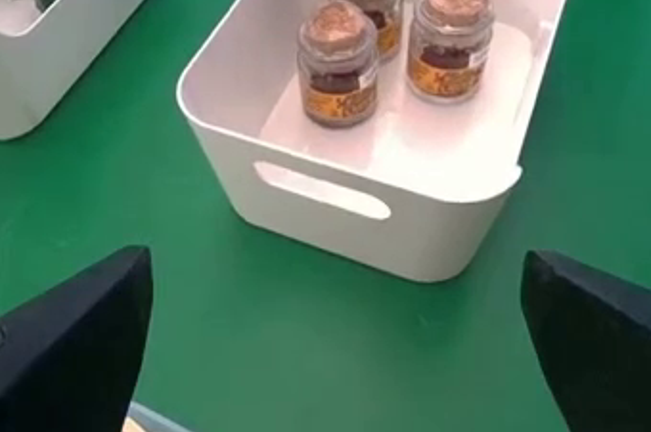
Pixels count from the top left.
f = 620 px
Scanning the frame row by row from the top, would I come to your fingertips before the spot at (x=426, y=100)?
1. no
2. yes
1
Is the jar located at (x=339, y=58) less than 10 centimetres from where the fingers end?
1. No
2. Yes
1
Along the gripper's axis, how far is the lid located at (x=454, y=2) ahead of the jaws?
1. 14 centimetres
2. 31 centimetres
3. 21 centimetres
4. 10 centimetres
3
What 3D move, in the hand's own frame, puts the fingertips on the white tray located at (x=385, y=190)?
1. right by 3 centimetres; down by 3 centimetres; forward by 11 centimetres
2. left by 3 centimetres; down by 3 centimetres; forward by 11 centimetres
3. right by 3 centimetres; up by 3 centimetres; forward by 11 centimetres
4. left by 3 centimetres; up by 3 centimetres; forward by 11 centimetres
1
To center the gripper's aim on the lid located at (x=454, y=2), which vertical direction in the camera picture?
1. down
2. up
2
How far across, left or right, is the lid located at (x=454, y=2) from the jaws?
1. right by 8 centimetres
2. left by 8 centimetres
1
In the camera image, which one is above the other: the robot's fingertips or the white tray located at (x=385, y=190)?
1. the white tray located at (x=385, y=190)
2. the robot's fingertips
1
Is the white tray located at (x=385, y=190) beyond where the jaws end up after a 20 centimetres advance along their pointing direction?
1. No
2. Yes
1
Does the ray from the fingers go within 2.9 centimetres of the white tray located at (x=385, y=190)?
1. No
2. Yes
1
